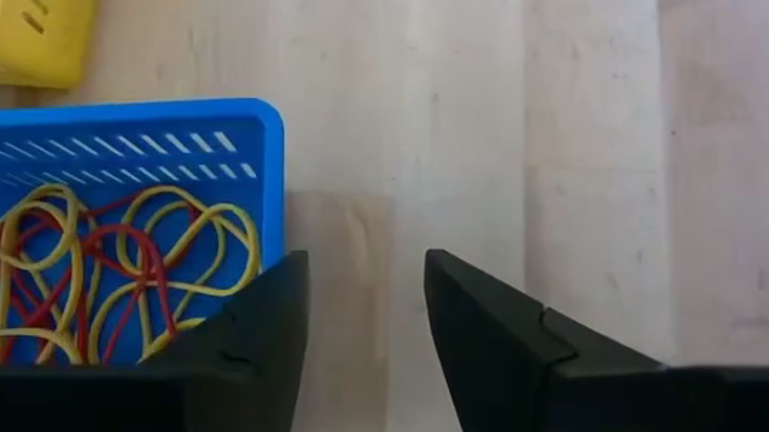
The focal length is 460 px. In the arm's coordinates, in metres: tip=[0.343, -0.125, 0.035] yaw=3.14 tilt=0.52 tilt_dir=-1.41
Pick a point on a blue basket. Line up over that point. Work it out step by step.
Blue basket: at (83, 154)
Where the gripper would land: (372, 265)
Error right in the picture ≈ -0.090 m
Error up in the picture ≈ 0.036 m
Picture right, in the arm's axes = (cos(yaw), sin(yaw)) = (cos(3.14), sin(3.14)) = (-1.000, 0.002)
Picture up, in the arm's axes = (-sin(yaw), cos(yaw)) = (-0.002, -1.000)
Move = error right * picture right + error up * picture up = -0.090 * (-1.000, 0.002) + 0.036 * (-0.002, -1.000) = (0.090, -0.036) m
Goal = tip + move = (0.343, -0.125) + (0.090, -0.036) = (0.433, -0.161) m
Length of the move = sqrt(0.090^2 + (-0.036)^2) = 0.097 m
Lined up already (within 0.02 m)? 0.097 >= 0.02, so no
